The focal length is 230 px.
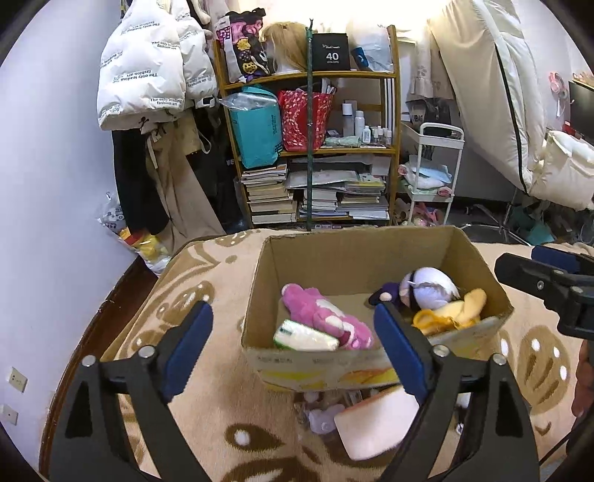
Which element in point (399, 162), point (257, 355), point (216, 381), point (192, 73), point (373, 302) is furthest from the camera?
point (399, 162)

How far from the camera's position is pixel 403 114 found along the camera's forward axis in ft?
2.751

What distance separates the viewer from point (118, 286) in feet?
2.883

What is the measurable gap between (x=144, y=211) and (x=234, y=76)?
0.641 meters

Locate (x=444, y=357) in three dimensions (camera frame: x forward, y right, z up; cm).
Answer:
(6.1, 5.3, -4.1)

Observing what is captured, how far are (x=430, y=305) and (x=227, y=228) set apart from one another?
1029mm

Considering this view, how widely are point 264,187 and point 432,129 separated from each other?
2.332ft

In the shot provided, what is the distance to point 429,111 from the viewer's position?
60.0 cm

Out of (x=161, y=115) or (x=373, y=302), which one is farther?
(x=161, y=115)

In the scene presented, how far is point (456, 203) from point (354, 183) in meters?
0.774

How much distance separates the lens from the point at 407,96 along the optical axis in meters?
0.863

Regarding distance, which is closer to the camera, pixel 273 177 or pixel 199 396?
pixel 199 396

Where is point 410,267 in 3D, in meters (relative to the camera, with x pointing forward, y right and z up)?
(0.274, 0.155, -0.034)

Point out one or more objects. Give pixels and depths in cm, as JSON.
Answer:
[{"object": "beige patterned carpet", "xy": [208, 282], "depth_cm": 36.9}, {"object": "yellow plush", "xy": [446, 315], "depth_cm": 18.1}]

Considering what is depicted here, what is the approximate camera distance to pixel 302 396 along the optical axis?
0.205 m

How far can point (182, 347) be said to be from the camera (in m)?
0.073

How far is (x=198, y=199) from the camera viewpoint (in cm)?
91.6

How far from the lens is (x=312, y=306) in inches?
9.62
